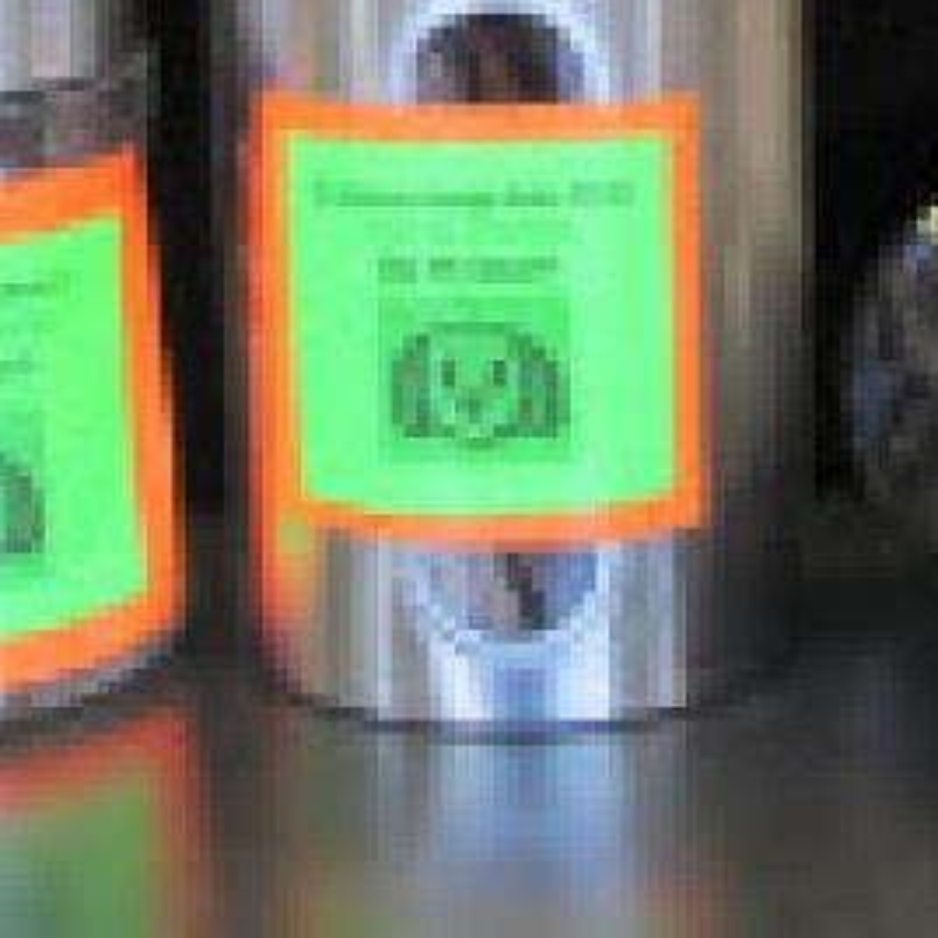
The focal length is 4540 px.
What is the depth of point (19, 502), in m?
0.983
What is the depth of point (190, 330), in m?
1.096
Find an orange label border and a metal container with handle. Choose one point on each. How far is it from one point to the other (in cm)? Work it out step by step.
Orange label border: pixel (278, 320), depth ~ 99.9 cm
Metal container with handle: pixel (519, 295), depth ~ 96.9 cm
Gap across the image ~ 5.4 cm
Depth gap = 99.9 - 96.9 = 3.0 cm
Distance = sqrt(gap across the image**2 + depth gap**2) = sqrt(5.4**2 + 3.0**2) = 6.2 cm
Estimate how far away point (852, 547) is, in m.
1.117
